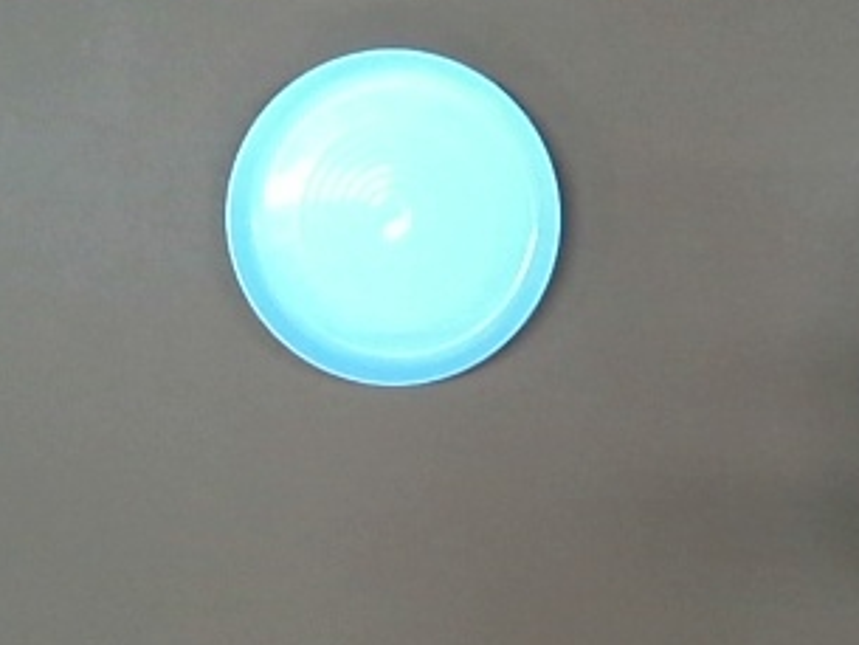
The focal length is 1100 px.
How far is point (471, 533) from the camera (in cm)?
63.5
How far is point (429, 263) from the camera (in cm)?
61.7
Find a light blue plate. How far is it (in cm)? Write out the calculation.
Position in the image: (395, 192)
Opposite edges: (226, 218), (559, 218)
Span in pixels = 559 − 226 = 333 px
Actual span ≈ 18.4 cm
Distance = focal length × actual span / span in pixels = 1100 × 18.4 / 333 = 60.8 cm
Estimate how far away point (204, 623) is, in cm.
63.7
